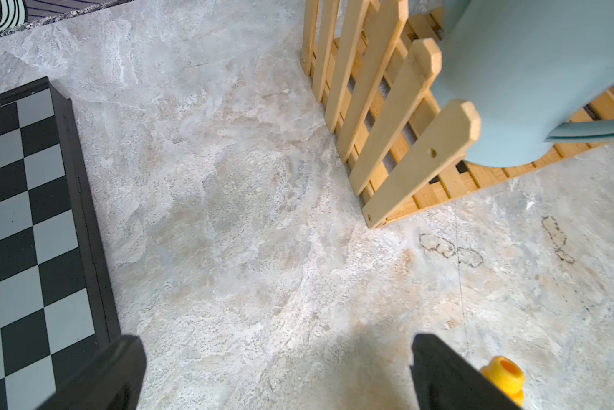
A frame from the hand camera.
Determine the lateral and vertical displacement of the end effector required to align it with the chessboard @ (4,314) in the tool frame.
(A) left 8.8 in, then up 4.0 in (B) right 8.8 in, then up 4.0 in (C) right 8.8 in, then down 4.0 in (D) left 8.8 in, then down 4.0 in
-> D
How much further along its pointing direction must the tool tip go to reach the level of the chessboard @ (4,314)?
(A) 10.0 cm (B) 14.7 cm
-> A
